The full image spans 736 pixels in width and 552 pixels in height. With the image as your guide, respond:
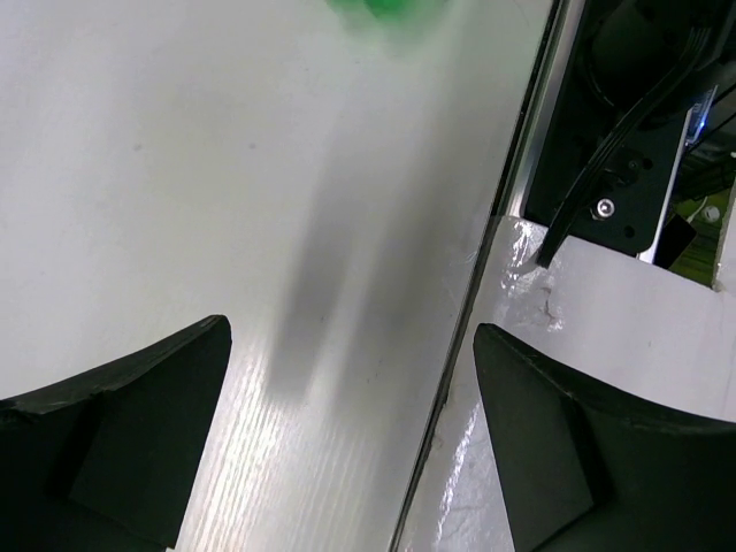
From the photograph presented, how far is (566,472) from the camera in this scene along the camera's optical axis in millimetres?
81

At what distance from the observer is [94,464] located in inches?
3.07

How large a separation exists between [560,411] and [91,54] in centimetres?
29.2

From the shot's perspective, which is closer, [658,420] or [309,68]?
[658,420]

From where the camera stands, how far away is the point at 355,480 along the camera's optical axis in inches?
9.20

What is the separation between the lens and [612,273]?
245mm

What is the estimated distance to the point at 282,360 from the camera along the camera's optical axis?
238 millimetres

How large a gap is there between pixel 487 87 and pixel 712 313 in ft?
0.587

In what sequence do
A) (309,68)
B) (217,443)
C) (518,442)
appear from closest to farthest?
(518,442) → (217,443) → (309,68)

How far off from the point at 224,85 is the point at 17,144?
0.115 metres

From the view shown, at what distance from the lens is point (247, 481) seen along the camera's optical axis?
0.231 m

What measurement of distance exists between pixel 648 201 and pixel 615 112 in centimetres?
5.2

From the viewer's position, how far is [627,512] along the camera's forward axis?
64 mm

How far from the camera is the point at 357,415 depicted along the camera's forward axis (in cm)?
23.7

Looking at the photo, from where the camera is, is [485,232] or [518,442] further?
[485,232]

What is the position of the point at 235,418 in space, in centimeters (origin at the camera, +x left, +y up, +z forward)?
(6.9, -7.1, 23.4)

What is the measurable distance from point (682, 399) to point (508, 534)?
4.69 inches

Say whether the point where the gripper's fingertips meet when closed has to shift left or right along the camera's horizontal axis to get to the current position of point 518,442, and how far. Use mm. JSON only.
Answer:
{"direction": "right", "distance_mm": 42}

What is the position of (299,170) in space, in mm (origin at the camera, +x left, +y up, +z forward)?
(37, 60, 247)

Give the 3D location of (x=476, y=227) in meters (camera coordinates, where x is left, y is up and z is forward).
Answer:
(-0.060, 0.029, 0.249)

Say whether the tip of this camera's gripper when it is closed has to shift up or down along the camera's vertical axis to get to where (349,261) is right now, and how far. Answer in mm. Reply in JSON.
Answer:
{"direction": "up", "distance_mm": 27}

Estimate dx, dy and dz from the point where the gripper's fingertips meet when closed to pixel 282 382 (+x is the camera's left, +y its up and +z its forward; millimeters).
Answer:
(39, -37, 87)

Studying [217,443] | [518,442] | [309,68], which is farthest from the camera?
[309,68]

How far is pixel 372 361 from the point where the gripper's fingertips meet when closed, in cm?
9.5

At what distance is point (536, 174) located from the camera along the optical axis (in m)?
0.247

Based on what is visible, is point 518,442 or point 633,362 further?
point 633,362
